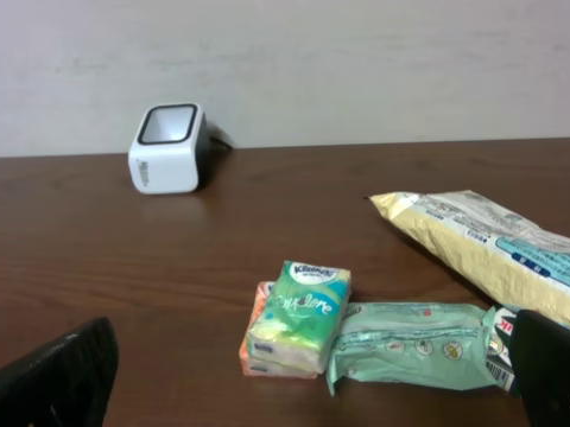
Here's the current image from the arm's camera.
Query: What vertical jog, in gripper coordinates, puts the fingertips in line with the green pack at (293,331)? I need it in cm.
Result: The gripper's vertical error to the green pack at (293,331), expressed in its own frame, is 9.7 cm down.
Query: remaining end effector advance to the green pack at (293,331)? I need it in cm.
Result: Along the gripper's pointing direction, the green pack at (293,331) lies ahead of the fingertips by 11.6 cm.
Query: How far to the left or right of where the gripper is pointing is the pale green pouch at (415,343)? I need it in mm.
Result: The lateral shift required before the jaws line up with the pale green pouch at (415,343) is 69 mm right.
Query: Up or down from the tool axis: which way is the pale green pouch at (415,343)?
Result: In the gripper's frame, the vertical direction toward the pale green pouch at (415,343) is down.
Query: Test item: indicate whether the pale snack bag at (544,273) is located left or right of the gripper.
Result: From the hand's current position, the pale snack bag at (544,273) is to the right.
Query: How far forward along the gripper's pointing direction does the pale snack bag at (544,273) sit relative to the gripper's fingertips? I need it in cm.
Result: In the pointing direction, the distance still to close between the jaws and the pale snack bag at (544,273) is 13.6 cm.
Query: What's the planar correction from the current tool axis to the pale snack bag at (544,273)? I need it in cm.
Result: The in-plane displacement from the gripper axis to the pale snack bag at (544,273) amounts to 15.1 cm right and 6.6 cm down.
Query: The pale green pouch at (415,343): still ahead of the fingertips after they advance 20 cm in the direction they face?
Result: No
